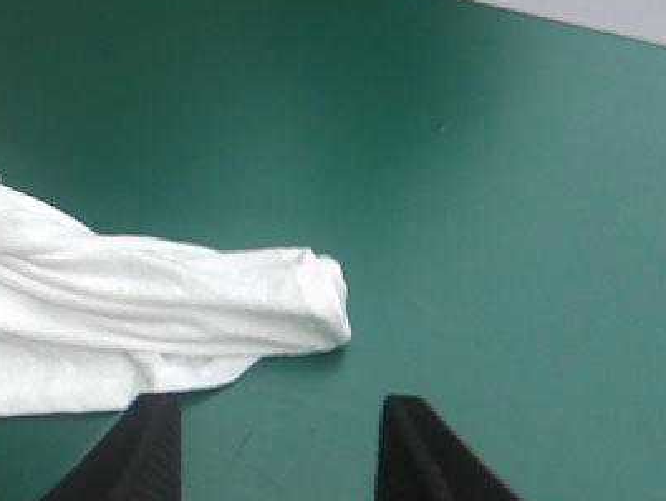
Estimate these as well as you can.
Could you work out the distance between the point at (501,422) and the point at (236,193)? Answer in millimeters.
211 mm
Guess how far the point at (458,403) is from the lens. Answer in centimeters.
46.3 cm
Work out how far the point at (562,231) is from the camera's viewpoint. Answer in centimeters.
52.9 cm
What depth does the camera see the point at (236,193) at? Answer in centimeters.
52.2 cm
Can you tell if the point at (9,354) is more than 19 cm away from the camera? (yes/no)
yes
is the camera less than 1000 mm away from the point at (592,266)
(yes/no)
yes
